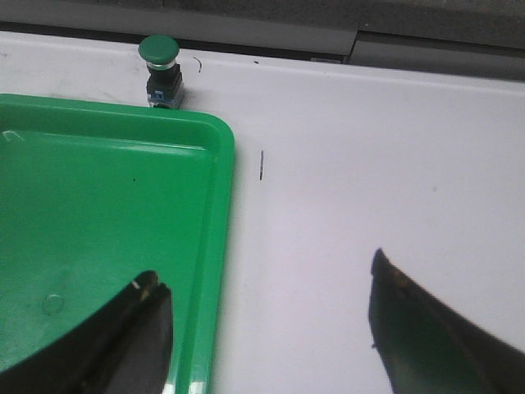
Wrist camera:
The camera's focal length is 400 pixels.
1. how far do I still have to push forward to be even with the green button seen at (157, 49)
About 0.308 m.
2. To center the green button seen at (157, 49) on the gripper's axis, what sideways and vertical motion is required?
Left by 0.102 m, up by 0.058 m.
